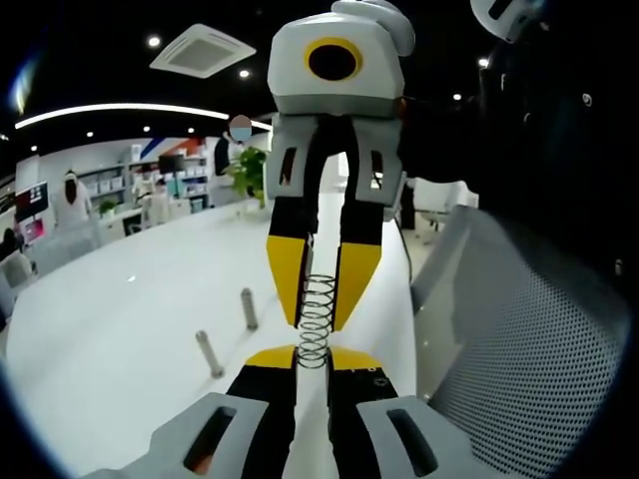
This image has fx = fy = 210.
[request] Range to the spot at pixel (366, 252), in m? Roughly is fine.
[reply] About 0.10 m
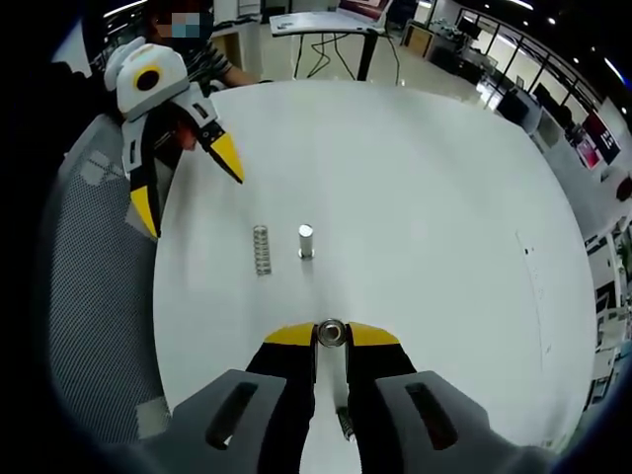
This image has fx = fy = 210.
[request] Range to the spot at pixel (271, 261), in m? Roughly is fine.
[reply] About 0.22 m
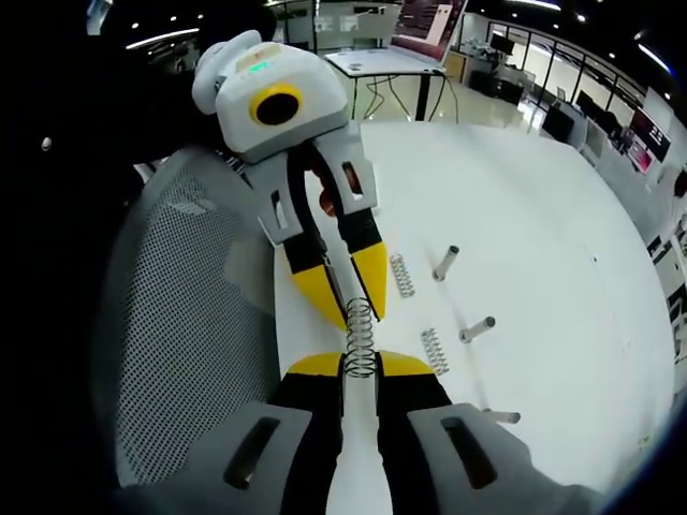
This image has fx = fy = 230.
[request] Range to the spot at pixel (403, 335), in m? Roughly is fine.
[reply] About 0.23 m
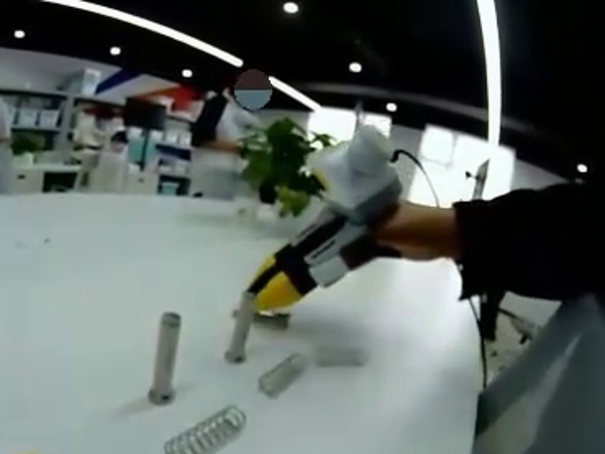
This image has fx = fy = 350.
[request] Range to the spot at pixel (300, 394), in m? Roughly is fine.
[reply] About 0.24 m
